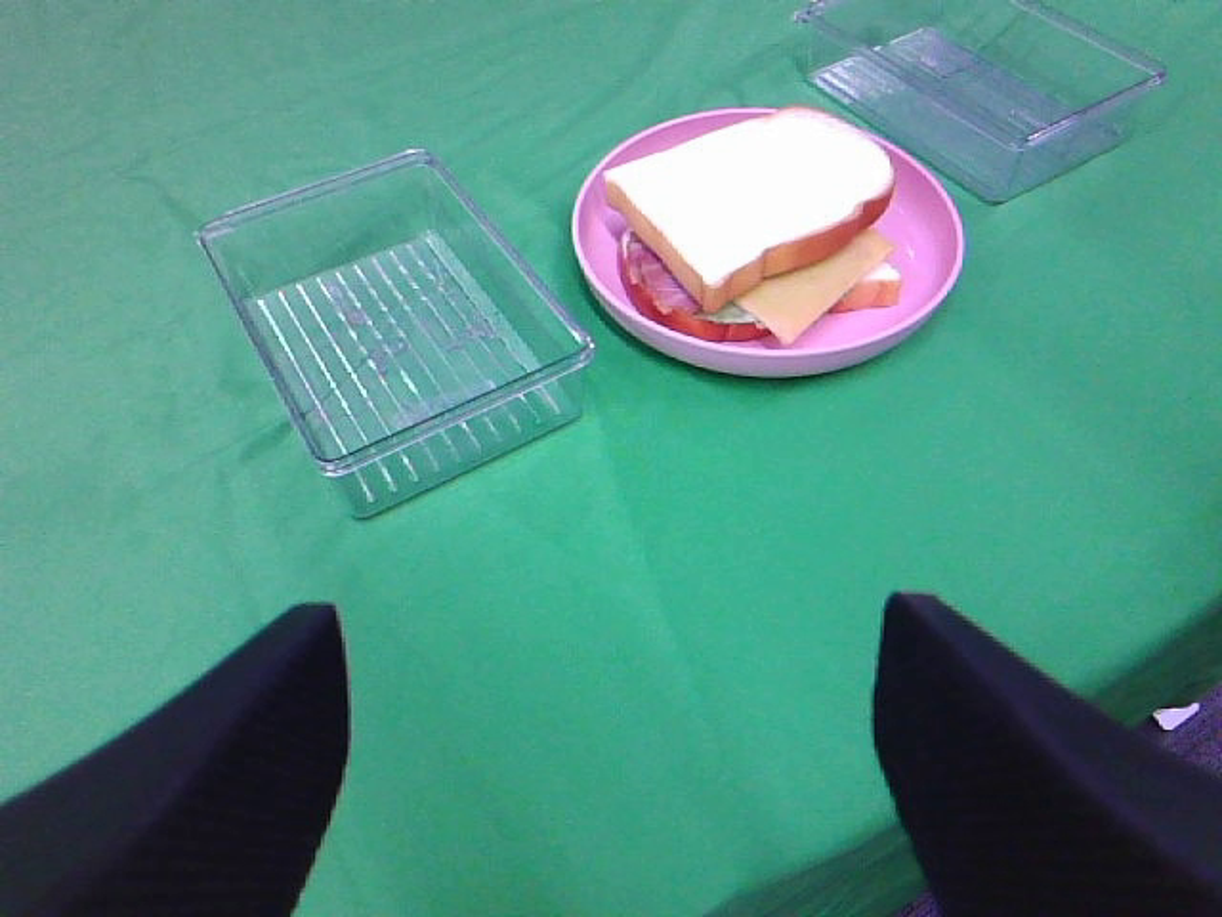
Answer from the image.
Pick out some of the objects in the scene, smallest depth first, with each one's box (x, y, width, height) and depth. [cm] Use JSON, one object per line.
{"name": "sandwich", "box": [603, 107, 296, 239], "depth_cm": 47.8}
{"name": "clear plastic container", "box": [199, 149, 395, 369], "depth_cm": 50.3}
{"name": "pink plate", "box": [571, 107, 393, 269], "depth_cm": 53.3}
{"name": "clear plastic container", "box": [794, 0, 371, 203], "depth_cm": 64.2}

